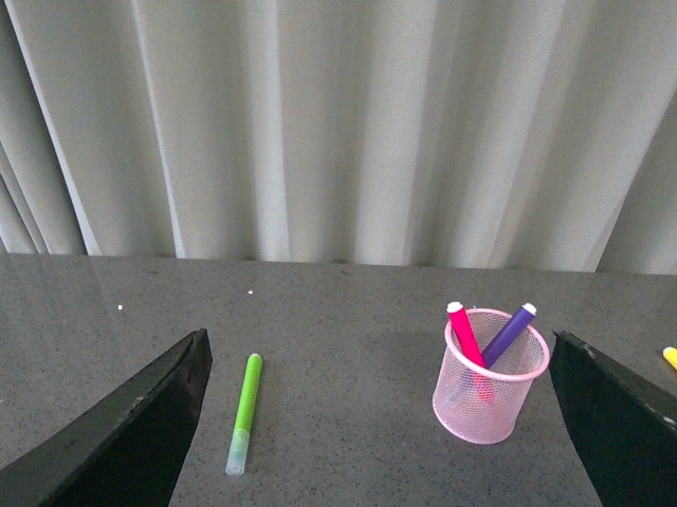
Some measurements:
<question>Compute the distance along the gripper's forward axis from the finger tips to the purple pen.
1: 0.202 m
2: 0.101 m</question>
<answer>1</answer>
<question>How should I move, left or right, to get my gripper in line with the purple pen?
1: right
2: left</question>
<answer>1</answer>
